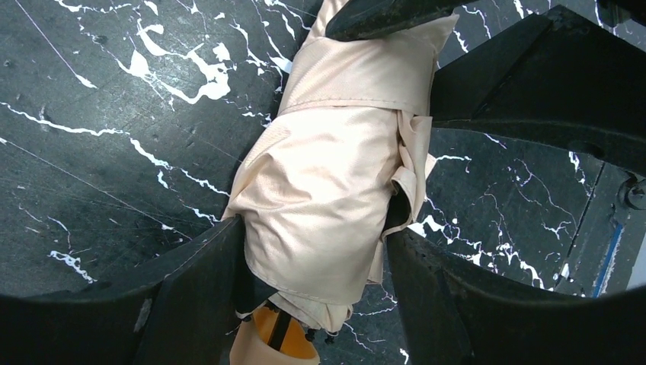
the beige fabric located at [342, 144] sideways correction - 0.4 inches right
